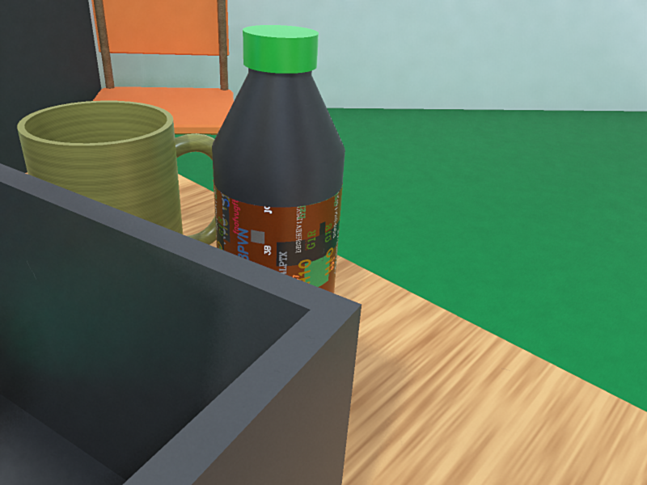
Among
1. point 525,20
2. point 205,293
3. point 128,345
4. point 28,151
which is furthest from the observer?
point 525,20

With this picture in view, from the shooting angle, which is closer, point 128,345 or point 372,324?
point 128,345

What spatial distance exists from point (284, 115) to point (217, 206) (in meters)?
0.05

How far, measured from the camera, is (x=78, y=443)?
8.71 inches

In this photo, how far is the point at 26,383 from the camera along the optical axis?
22.4 cm

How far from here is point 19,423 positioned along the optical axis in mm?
232

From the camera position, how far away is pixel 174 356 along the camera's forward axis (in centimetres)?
15.7

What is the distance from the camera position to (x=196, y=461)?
0.277 feet

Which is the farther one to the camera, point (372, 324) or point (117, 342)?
point (372, 324)

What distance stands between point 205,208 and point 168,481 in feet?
1.17

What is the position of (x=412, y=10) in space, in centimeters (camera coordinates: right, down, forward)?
(52.5, -136.5, 318.7)

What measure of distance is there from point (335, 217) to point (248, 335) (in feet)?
0.38

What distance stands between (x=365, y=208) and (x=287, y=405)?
2.09 m

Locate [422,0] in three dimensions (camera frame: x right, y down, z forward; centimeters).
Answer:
(57.8, -141.4, 316.9)

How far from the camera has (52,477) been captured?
0.21 meters

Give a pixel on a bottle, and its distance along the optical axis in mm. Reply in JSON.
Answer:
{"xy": [280, 162], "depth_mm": 214}

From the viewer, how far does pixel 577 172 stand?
2.67 metres

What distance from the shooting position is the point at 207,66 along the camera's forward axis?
3168 millimetres
